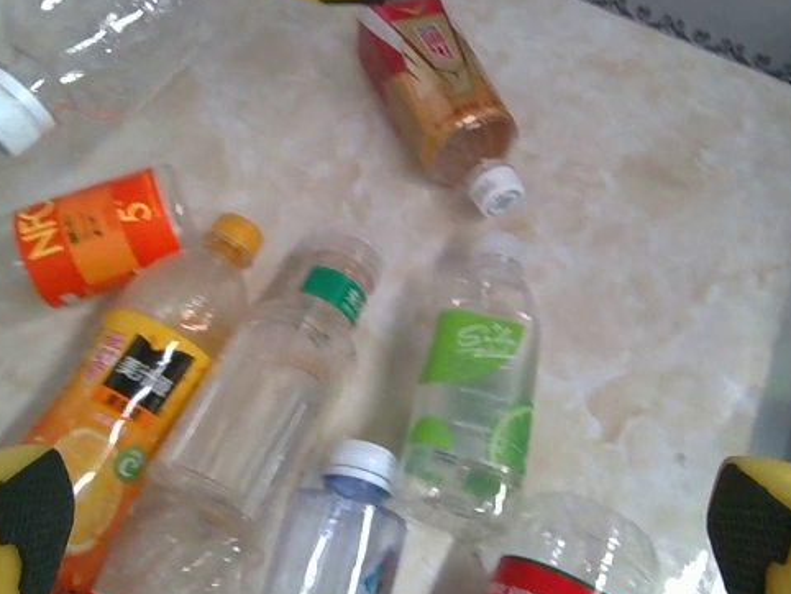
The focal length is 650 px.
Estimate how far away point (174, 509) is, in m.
0.270
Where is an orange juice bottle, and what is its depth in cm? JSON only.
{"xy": [168, 328], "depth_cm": 30.4}
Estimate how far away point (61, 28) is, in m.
0.266
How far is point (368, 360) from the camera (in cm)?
36.8
